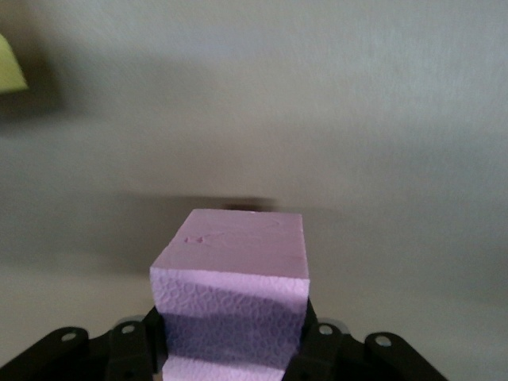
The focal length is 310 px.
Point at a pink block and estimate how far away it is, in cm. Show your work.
Pixel: (230, 277)
Opposite edges: (153, 294), (307, 295)
Apparent size = sqrt((307 - 153)**2 + (295 - 294)**2) = 154 px
Physical size ~ 5.9 cm
Depth = focal length * physical size / apparent size = 310 * 5.9 / 154 = 11.9 cm
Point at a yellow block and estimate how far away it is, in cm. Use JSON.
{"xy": [13, 81], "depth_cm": 15.5}
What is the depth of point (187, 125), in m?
0.179
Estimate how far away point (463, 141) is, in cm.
18.7
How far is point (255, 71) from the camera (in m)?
0.169
